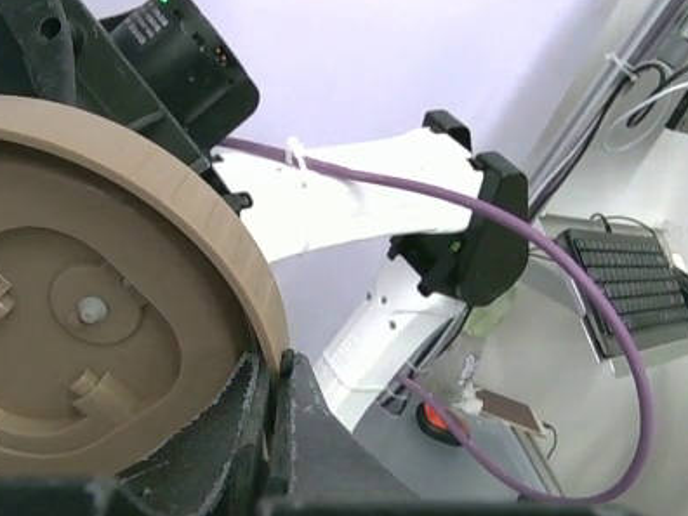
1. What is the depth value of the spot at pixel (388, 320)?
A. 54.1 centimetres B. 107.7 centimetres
A. 54.1 centimetres
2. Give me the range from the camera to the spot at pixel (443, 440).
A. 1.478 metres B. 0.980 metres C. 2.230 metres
B. 0.980 metres
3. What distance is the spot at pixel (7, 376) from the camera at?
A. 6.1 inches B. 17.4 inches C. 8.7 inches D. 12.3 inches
A. 6.1 inches
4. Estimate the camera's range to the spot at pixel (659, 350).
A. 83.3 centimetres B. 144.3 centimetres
A. 83.3 centimetres
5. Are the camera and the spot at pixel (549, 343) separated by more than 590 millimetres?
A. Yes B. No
A. Yes
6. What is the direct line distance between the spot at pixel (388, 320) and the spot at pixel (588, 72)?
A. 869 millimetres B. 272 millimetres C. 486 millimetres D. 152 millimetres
C. 486 millimetres
